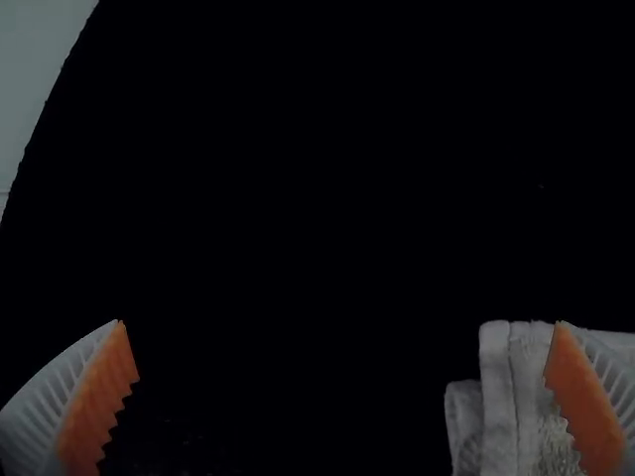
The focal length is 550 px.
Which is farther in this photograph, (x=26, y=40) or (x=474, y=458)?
(x=26, y=40)

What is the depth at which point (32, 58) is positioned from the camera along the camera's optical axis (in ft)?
1.202

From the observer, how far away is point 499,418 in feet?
0.633

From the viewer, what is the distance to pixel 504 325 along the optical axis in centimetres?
21.5

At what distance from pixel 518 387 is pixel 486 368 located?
0.051ft

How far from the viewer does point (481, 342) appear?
8.40 inches

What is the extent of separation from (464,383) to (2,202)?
1.014 ft

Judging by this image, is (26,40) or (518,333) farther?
(26,40)

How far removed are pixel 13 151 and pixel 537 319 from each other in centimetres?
35.6

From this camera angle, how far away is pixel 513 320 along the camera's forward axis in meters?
0.242

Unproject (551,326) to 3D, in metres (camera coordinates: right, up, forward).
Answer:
(0.087, -0.033, 0.216)

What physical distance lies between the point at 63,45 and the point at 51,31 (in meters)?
0.038

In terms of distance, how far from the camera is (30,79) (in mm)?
353

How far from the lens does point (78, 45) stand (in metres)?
0.349

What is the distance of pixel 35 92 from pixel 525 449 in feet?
1.321

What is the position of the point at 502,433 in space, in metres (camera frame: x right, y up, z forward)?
(0.059, -0.071, 0.190)

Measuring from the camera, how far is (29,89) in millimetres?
347

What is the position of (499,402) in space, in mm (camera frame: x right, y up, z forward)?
(59, -60, 197)

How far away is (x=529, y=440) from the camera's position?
18.9 cm

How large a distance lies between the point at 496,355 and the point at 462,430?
3.3 centimetres
